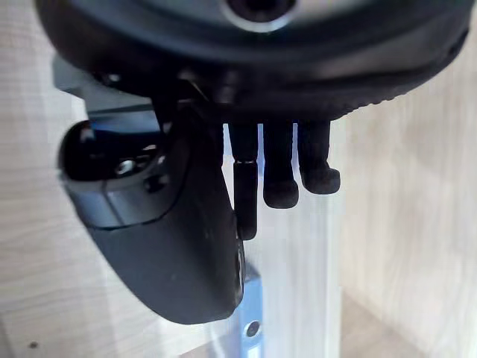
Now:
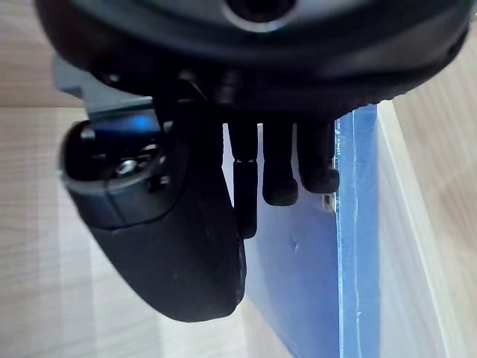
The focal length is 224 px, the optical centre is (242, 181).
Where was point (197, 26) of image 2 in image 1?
on the gripper
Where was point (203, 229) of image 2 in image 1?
on the gripper
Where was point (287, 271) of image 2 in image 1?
hidden
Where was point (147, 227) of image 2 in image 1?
on the gripper
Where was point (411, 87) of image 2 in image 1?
on the gripper
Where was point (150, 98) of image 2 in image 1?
on the gripper
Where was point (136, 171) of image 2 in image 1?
on the gripper
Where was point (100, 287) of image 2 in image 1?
hidden
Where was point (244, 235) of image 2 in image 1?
on the gripper
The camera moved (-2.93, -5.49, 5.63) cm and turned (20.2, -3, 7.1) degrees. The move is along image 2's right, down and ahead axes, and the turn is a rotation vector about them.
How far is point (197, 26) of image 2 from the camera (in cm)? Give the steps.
Match in image 1: it moves with the camera, so can't triangulate
Estimated depth ≈ 3.7 cm
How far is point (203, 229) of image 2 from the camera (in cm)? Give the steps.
Match in image 1: it moves with the camera, so can't triangulate
Estimated depth ≈ 5.8 cm
